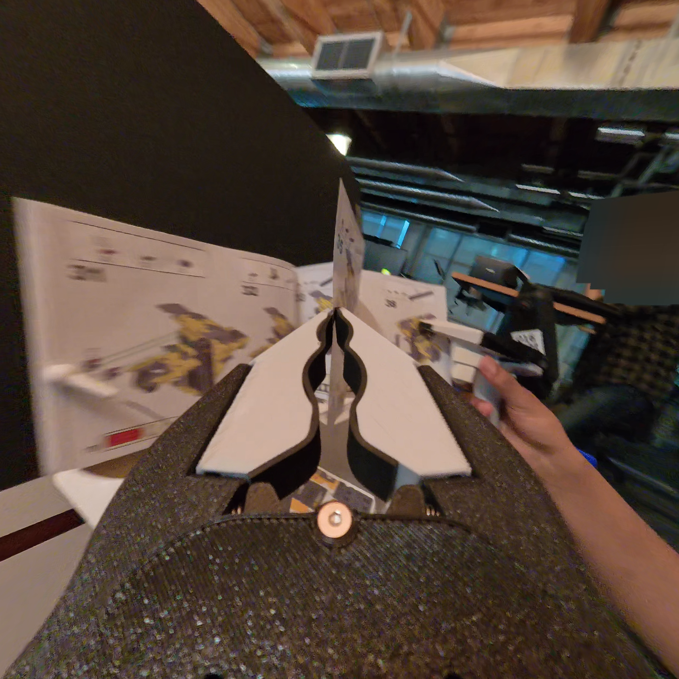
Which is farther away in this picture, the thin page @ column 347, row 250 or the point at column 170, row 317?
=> The point at column 170, row 317.
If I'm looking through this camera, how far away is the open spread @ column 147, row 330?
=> 0.165 m.
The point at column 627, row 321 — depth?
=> 1.535 m.
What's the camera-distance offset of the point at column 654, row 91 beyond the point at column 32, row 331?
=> 1.596 m.
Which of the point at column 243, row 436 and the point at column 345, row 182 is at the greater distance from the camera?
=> The point at column 345, row 182.
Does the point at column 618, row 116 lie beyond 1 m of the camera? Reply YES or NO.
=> YES.
